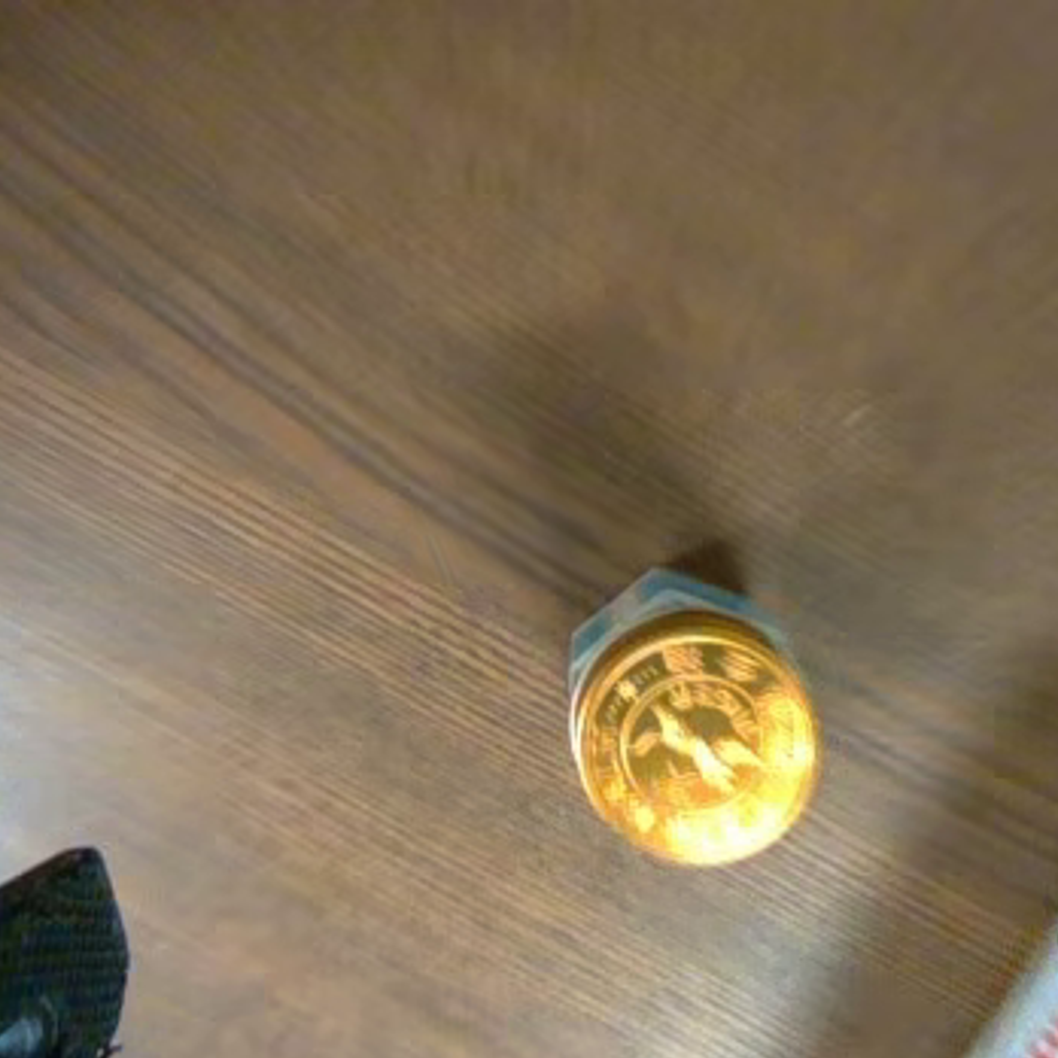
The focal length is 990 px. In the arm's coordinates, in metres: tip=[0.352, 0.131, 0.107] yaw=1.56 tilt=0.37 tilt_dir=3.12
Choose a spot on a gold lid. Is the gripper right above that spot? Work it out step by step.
Gold lid: at (697, 740)
Where the gripper would land: (599, 730)
Gap right in the image ≈ 0.016 m
Gap up in the image ≈ -0.002 m
Image right, in the arm's axes = (cos(yaw), sin(yaw)) = (cos(1.56), sin(1.56)) = (0.011, 1.000)
Image up, in the arm's axes = (-sin(yaw), cos(yaw)) = (-1.000, 0.011)
Move = gap right · image right + gap up · image up = 0.016 · (0.011, 1.000) + (-0.002) · (-1.000, 0.011) = (0.002, 0.016) m
Target = tip + move = (0.352, 0.131) + (0.002, 0.016) = (0.354, 0.147) m
Length of the move = √(0.002² + 0.016²) = 0.016 m
Lined up (within 0.02 m)? 0.016 < 0.02, so yes
